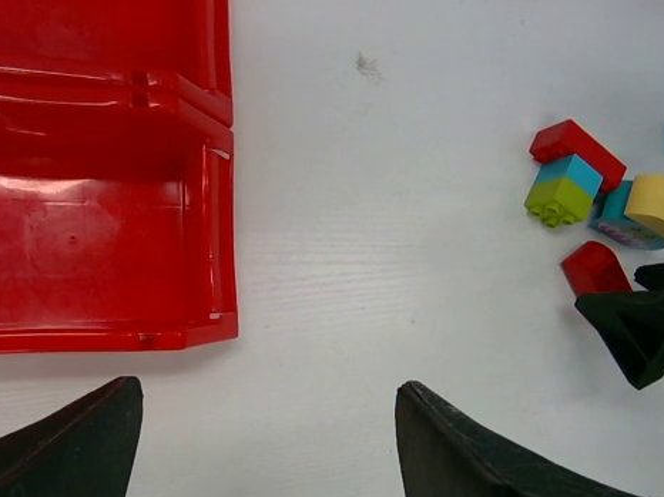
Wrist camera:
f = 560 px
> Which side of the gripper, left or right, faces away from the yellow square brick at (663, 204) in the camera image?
left
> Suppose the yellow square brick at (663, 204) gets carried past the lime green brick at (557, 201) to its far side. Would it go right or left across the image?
left
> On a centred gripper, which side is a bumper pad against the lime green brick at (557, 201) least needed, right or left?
left
